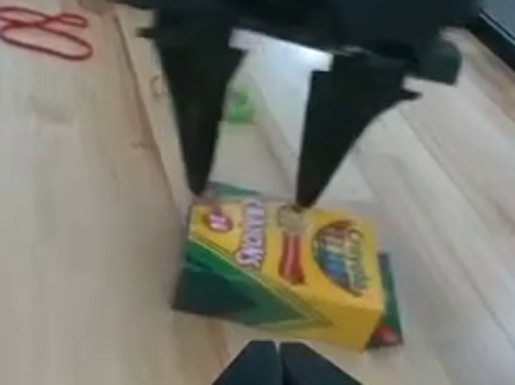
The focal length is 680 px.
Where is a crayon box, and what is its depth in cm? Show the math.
Position in the image: (279, 258)
Endpoints: (184, 249), (383, 286)
Span in the image = √((383 − 184)² + (286 − 249)²) = 202 px
Actual span ≈ 9.7 cm
Distance from the camera = focal length × actual span / span in the image = 680 × 9.7 / 202 = 32.7 cm
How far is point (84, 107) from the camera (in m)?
0.44
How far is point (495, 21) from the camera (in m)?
0.70
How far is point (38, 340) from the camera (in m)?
0.29
